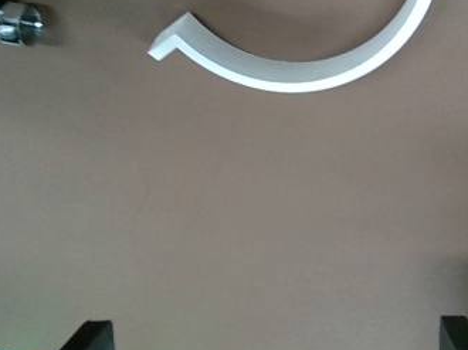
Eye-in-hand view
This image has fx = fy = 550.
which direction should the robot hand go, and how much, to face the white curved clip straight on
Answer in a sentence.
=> Getting the TCP in line with the white curved clip takes 6cm to the left and 10cm up.
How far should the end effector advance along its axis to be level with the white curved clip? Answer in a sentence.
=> Counting only the direction the gripper points, the white curved clip is ahead of the jaw tips by 15cm.
